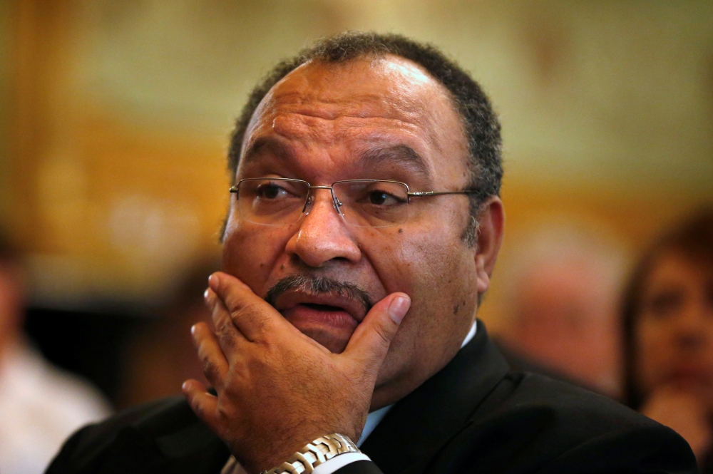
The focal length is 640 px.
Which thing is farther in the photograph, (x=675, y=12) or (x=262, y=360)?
(x=675, y=12)

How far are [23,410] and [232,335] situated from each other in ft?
10.9

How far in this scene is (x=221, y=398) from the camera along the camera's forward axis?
1.66 metres

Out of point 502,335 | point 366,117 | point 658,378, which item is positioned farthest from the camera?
point 502,335

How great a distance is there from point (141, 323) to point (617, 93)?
468cm

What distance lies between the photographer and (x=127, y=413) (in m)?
2.53

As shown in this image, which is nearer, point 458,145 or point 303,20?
point 458,145

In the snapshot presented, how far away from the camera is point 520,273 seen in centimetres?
534

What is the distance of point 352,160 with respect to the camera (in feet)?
6.04

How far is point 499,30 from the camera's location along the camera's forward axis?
19.2ft

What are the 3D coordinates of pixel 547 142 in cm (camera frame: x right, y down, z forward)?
(173, -85, 575)

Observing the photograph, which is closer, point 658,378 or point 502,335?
point 658,378

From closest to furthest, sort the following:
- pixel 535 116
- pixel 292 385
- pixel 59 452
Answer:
pixel 292 385 < pixel 59 452 < pixel 535 116

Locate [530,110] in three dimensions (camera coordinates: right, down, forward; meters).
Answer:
(1.59, -1.16, 5.79)

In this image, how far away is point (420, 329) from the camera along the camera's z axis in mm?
1809

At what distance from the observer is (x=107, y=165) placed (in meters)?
6.21

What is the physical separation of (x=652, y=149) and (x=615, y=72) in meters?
0.75

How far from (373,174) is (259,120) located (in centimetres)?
47

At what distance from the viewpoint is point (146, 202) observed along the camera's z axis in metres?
6.10

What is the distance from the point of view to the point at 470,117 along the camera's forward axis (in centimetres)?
211

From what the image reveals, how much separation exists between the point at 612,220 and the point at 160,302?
161 inches

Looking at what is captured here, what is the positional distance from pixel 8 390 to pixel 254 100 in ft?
10.5

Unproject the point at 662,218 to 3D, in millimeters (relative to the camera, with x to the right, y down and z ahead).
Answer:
(2609, -158, 5418)
